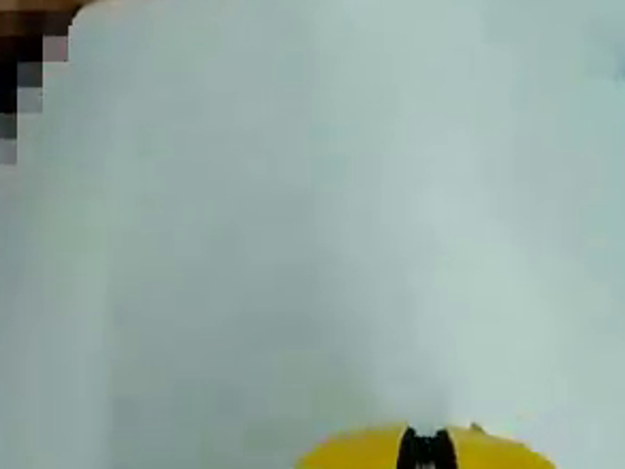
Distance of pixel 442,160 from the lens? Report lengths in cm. 17.8 cm.
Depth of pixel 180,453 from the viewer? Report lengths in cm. 13.6 cm.
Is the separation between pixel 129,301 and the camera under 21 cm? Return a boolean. True
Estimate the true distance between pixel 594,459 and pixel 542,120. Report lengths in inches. 5.8 in.
